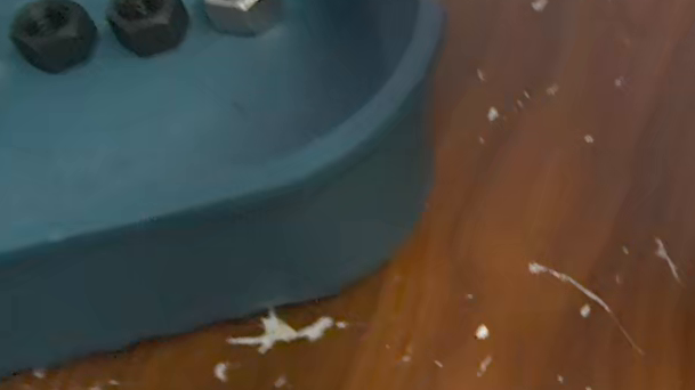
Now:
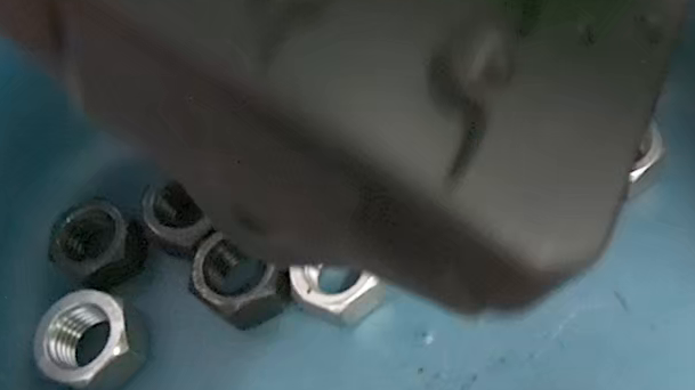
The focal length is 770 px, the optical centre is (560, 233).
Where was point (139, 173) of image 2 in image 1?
out of view
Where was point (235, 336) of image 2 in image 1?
out of view
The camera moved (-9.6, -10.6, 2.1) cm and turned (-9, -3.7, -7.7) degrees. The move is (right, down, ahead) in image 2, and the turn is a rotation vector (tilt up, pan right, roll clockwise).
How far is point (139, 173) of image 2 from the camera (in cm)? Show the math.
In image 1: out of view, so can't triangulate
Depth ≈ 22.9 cm
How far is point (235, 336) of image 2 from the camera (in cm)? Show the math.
In image 1: out of view, so can't triangulate
Depth ≈ 21.5 cm
